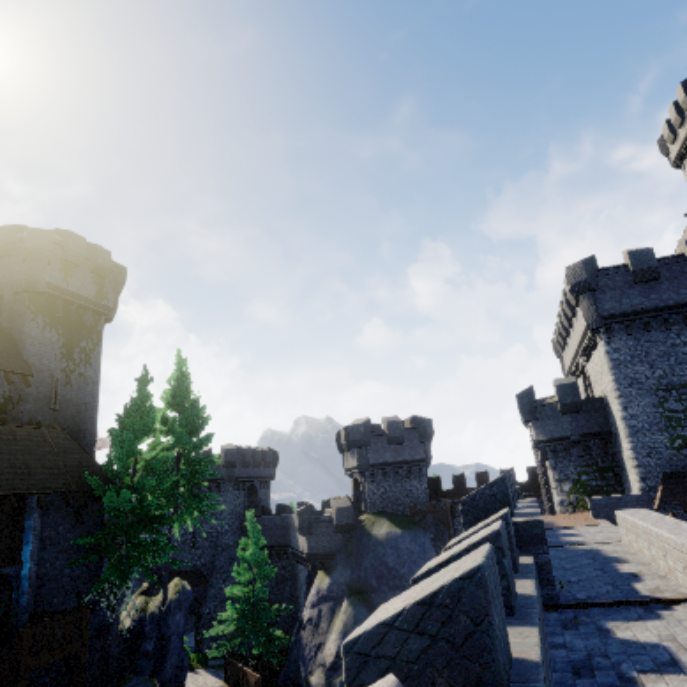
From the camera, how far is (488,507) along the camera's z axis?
14125mm

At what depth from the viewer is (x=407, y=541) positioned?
41332 mm

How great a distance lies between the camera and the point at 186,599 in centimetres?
3254

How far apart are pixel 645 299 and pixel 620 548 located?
16676mm

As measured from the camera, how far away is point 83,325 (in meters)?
35.4

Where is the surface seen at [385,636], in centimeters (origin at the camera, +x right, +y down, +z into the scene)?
(35, 228, 477)

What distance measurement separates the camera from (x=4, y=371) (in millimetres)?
28985

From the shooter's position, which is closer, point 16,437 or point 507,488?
point 507,488

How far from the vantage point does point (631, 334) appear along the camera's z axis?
31128 millimetres

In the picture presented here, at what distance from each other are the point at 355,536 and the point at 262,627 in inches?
335

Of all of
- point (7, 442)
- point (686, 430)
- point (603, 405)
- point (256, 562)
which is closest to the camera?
point (7, 442)

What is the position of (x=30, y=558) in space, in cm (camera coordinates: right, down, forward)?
(-1338, 904, 2590)

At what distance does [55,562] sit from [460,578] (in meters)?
28.2

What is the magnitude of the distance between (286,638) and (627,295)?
3137 cm

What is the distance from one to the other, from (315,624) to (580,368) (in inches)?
1017

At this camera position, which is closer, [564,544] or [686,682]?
[686,682]

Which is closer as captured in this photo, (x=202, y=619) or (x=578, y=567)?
(x=578, y=567)

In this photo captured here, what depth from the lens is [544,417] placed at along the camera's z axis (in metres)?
37.2

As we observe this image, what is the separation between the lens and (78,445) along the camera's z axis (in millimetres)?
31233

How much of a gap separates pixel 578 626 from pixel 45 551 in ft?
80.5

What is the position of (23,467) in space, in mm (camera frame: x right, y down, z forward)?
(-14392, 5381, 26745)

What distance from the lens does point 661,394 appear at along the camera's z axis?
30228 millimetres

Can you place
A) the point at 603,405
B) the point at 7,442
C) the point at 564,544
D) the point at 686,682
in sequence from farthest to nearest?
the point at 603,405 > the point at 7,442 > the point at 564,544 > the point at 686,682
